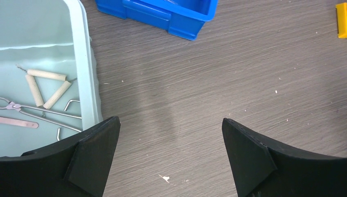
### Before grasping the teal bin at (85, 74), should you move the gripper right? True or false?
false

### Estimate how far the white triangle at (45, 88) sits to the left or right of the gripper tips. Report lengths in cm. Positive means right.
-21.0

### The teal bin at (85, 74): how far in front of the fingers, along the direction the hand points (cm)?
4.6

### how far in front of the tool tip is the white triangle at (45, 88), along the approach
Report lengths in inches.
4.7

